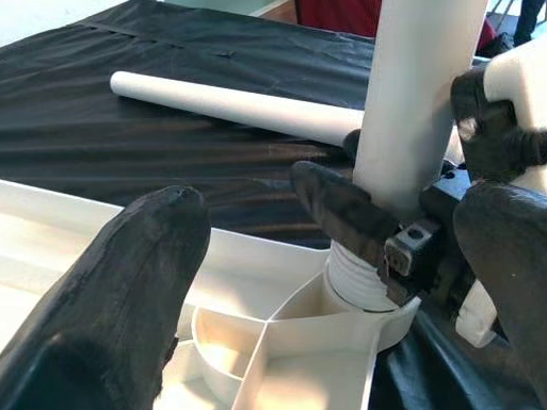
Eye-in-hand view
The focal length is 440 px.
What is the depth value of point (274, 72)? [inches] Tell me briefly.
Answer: Point (274, 72) has a depth from the camera of 21.3 in.
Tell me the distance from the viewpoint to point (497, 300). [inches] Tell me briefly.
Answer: Along the camera's viewing axis, point (497, 300) is 3.4 in out.
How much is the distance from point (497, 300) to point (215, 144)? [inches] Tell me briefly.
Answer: Straight-line distance, point (497, 300) to point (215, 144): 13.9 in.
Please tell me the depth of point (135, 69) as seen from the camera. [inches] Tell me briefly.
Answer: The depth of point (135, 69) is 21.1 in.
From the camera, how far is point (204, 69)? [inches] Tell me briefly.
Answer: The distance between the lens and point (204, 69) is 21.0 in.
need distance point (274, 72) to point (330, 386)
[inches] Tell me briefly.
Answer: distance from point (274, 72) to point (330, 386) is roughly 16.5 in
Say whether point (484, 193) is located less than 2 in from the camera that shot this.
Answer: nope
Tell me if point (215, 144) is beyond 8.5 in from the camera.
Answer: yep
